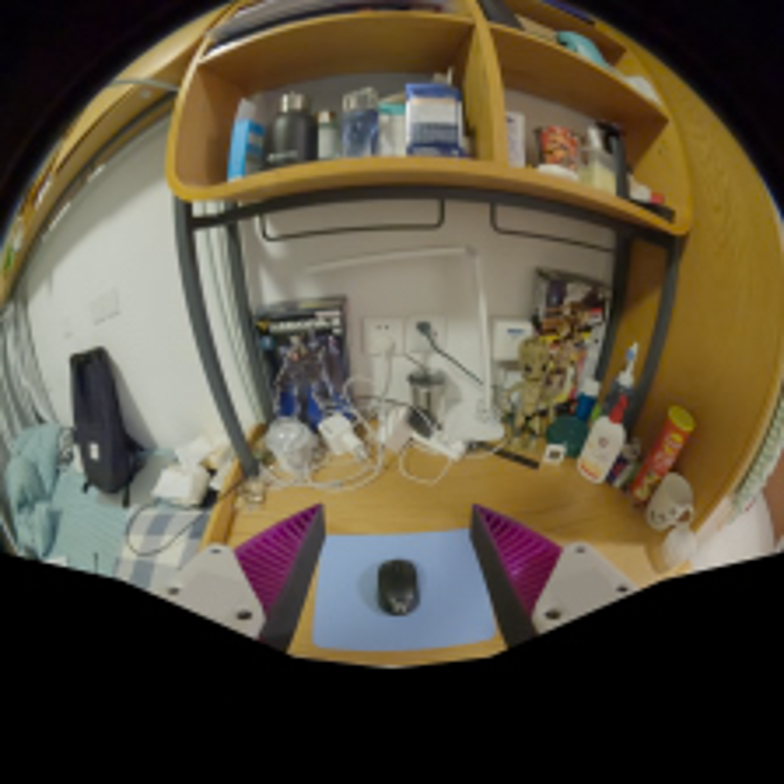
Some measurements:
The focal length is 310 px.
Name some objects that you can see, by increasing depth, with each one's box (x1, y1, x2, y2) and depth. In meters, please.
blue mouse pad: [312, 528, 497, 651], 0.357 m
black computer mouse: [378, 560, 420, 616], 0.370 m
white bottle: [578, 396, 626, 483], 0.491 m
white power strip: [413, 430, 466, 462], 0.615 m
white power adapter: [378, 406, 413, 452], 0.617 m
gold robot figurine: [504, 336, 553, 448], 0.625 m
white power adapter: [318, 413, 364, 458], 0.642 m
white desk lamp: [304, 245, 504, 441], 0.708 m

